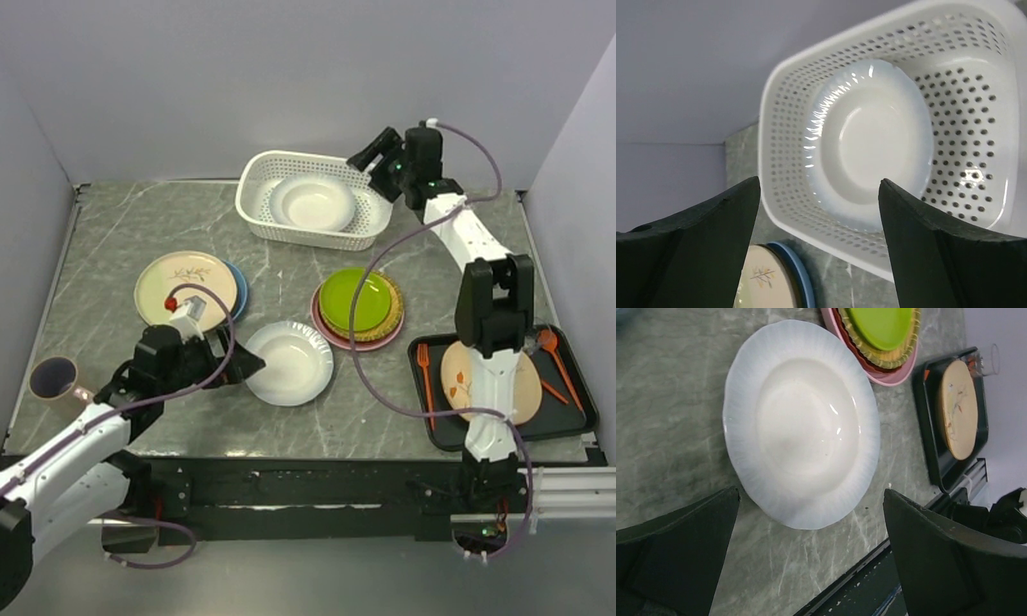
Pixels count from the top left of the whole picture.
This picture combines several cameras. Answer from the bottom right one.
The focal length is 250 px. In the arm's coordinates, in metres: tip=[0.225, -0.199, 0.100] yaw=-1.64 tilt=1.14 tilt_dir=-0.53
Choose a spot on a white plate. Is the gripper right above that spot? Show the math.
White plate: at (802, 423)
Where the gripper would land: (763, 490)
Offset right in the picture: about 0.058 m
Offset up in the picture: about 0.065 m
Picture right, in the arm's axes = (cos(yaw), sin(yaw)) = (cos(-1.64), sin(-1.64)) = (-0.069, -0.998)
Picture up, in the arm's axes = (-sin(yaw), cos(yaw)) = (0.998, -0.069)
Move = offset right * picture right + offset up * picture up = 0.058 * (-0.069, -0.998) + 0.065 * (0.998, -0.069) = (0.061, -0.062) m
Target = tip + move = (0.225, -0.199) + (0.061, -0.062) = (0.286, -0.261) m
Distance to move = sqrt(0.061^2 + (-0.062)^2) = 0.087 m
Lined up (within 0.02 m)? 0.087 >= 0.02, so no
